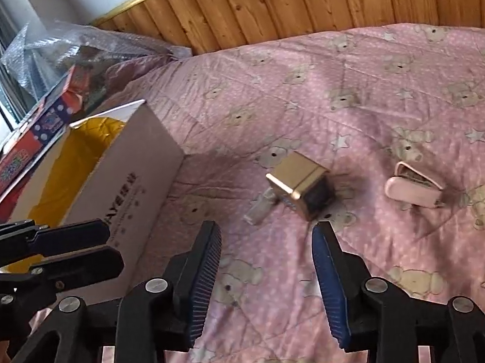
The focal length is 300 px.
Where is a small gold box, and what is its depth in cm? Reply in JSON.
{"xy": [301, 183], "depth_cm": 28.9}
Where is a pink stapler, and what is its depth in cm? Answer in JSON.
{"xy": [417, 185], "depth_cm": 25.7}
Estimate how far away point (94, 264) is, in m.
0.13
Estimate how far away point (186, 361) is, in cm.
23.3
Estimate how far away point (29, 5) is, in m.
0.69
